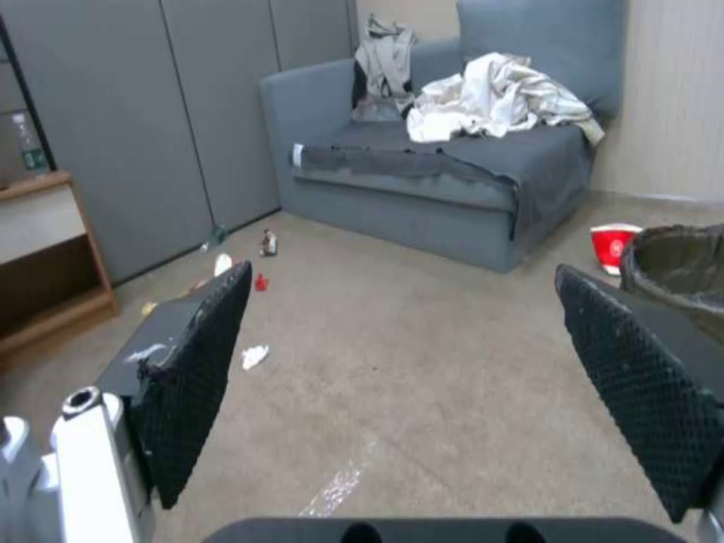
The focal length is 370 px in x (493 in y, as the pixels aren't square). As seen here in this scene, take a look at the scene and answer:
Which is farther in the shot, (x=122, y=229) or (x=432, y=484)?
(x=122, y=229)

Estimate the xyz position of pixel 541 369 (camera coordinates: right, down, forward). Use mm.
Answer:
(414, 162, 858)

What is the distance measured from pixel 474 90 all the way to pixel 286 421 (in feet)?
3.788

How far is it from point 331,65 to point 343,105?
6.61 inches

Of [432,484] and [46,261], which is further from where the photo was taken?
[46,261]

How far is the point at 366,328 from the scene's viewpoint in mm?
1084

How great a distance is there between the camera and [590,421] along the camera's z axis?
724 mm

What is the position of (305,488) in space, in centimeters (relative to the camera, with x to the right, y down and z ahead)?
(-10.6, 29.2, 68.1)

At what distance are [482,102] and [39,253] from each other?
1742mm

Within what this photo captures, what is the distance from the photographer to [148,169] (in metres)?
1.639

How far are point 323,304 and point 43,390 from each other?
0.845 metres

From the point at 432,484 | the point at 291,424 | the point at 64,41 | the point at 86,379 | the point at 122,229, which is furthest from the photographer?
the point at 122,229

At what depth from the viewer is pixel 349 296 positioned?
1244 mm

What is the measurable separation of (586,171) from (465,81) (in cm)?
52.2

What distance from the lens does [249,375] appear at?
98.3 cm

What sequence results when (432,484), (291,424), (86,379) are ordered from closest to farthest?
1. (432,484)
2. (291,424)
3. (86,379)

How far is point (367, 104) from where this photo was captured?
2.066 meters

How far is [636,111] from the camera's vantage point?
58.01 inches

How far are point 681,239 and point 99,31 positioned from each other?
74.89 inches

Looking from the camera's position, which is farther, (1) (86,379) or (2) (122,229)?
(2) (122,229)

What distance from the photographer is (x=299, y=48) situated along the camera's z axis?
6.651 feet

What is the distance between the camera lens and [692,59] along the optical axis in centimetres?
132.4

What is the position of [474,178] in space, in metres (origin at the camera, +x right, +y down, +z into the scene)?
(0.349, -0.230, 1.157)
